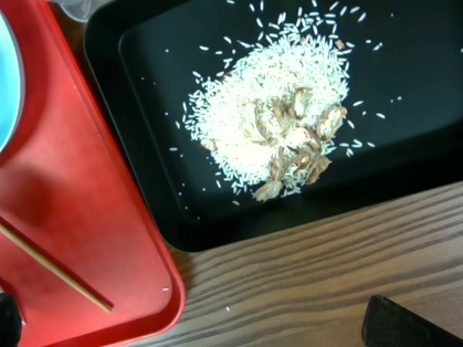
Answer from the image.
Input: Relative to the gripper, is the red tray at column 85, row 237 on the left? Return a boolean.
Output: true
Input: what move, relative to the hand itself, reaches the black tray at column 438, row 49
Measure in centimetres. Reply in plain English.
Output: 16.7 centimeters right, 5.2 centimeters up and 18.7 centimeters forward in the gripper frame.
Input: Would the hand remain short of the red tray at column 85, row 237 following a 13 centimeters forward move along its axis? Return a boolean.
Output: true
